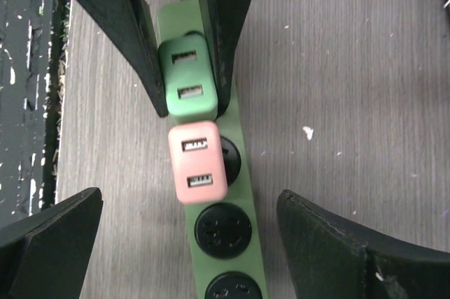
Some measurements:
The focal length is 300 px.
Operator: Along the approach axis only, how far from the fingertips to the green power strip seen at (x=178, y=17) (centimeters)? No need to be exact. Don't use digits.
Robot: Twelve centimetres.
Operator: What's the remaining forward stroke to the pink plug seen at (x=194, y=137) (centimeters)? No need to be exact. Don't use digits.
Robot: Two centimetres.
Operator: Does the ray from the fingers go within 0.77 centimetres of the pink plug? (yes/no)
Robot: No.
